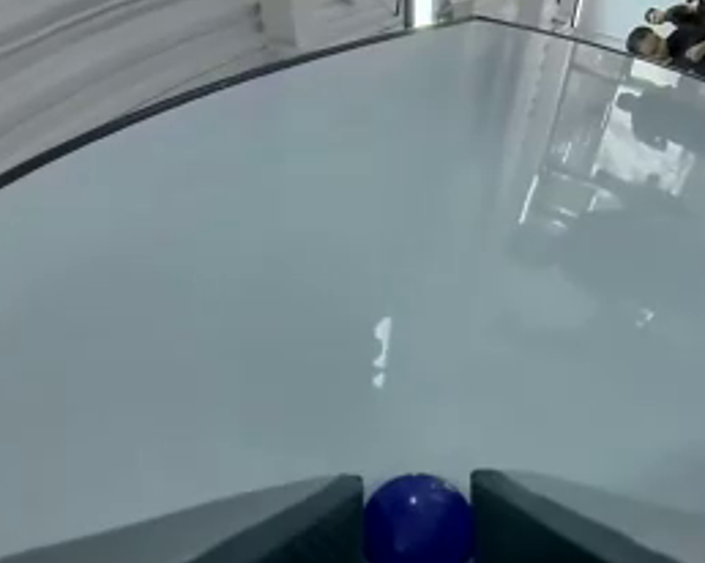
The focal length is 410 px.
What is the depth value of the spot at (x=176, y=209) (centimeters)? Leave out the unit. 22.8
distance from camera to the spot at (x=244, y=255) (centimeters)? Leave out the unit. 19.6
How far is the spot at (x=616, y=23) from where the picture was taken (centimeters)? Leave out the unit. 456.1
distance camera the spot at (x=91, y=151)
Give it in centimeters. Leave out the unit. 29.6
In terms of distance to the camera, which is greater: the spot at (x=569, y=17) or the spot at (x=211, y=105)? spot at (x=569, y=17)
From the camera's point of view, is the spot at (x=392, y=471) more than 7.5 cm away? Yes
The spot at (x=91, y=151) and the spot at (x=244, y=255): distance (centimeters)? Leave out the unit. 20.5
